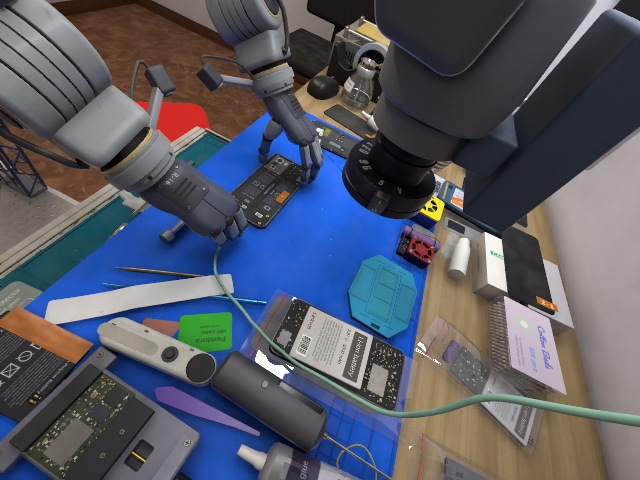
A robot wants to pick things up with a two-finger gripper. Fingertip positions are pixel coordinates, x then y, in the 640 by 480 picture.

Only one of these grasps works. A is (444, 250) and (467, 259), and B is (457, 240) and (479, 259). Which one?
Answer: A

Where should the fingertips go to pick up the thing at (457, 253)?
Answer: [[441, 267], [464, 284]]

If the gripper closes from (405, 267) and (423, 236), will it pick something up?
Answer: Yes

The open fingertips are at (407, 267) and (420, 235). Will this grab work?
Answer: Yes

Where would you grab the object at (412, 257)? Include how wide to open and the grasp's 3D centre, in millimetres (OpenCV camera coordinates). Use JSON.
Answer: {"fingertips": [[395, 232], [439, 255]], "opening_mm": 82, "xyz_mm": [164, 7, 474]}

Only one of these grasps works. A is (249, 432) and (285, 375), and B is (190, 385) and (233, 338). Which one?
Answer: A

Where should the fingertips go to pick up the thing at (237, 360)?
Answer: [[249, 433], [284, 373]]

